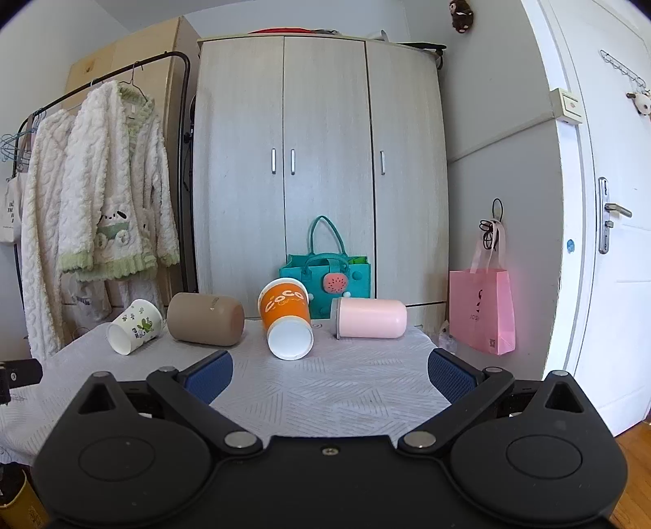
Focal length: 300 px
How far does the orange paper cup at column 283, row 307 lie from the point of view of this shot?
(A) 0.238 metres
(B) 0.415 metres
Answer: (B) 0.415 metres
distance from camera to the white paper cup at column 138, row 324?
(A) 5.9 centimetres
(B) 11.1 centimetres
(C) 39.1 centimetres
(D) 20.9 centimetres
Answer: (C) 39.1 centimetres
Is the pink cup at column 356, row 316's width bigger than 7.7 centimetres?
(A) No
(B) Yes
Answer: (A) No
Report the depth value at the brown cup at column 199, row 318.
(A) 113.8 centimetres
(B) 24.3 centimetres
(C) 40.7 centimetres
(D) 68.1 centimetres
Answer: (C) 40.7 centimetres
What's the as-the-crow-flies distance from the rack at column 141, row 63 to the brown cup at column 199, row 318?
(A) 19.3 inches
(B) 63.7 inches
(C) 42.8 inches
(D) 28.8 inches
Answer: (C) 42.8 inches
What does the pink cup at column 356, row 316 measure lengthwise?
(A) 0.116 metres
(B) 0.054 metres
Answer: (A) 0.116 metres
